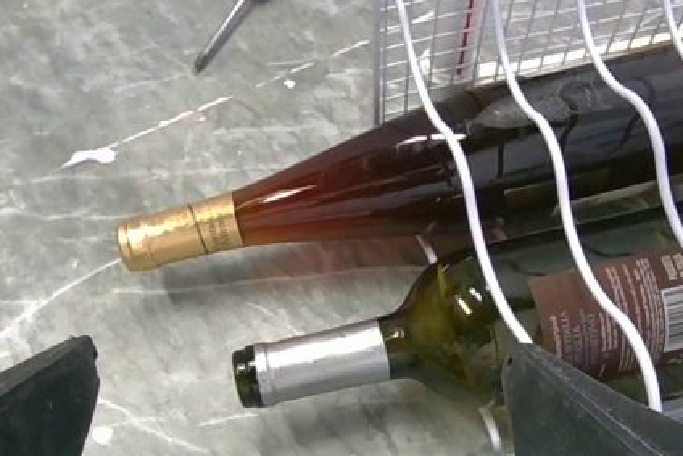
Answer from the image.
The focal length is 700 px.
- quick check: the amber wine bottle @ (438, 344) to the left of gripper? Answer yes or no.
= no
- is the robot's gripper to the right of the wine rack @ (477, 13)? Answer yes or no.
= no
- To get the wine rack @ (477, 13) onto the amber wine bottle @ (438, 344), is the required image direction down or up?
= down
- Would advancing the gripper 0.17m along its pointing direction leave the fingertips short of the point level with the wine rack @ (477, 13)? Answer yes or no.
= yes
